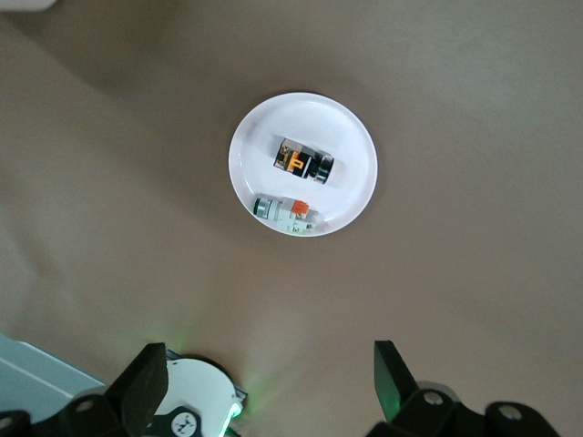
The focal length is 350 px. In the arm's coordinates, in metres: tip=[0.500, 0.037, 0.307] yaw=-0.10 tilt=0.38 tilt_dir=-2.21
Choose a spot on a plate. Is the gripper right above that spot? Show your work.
Plate: at (308, 118)
Where the gripper would land: (330, 168)
Error right in the picture ≈ -0.029 m
Error up in the picture ≈ 0.054 m
Picture right, in the arm's axes = (cos(yaw), sin(yaw)) = (cos(-0.10), sin(-0.10)) = (0.995, -0.100)
Picture up, in the arm's axes = (-sin(yaw), cos(yaw)) = (0.100, 0.995)
Move = error right × picture right + error up × picture up = -0.029 × (0.995, -0.100) + 0.054 × (0.100, 0.995) = (-0.023, 0.057) m
New position = tip + move = (0.500, 0.037) + (-0.023, 0.057) = (0.477, 0.094) m
Distance to move = √((-0.023)² + 0.057²) = 0.061 m
Lined up (within 0.02 m)? 0.061 ≥ 0.02, so no
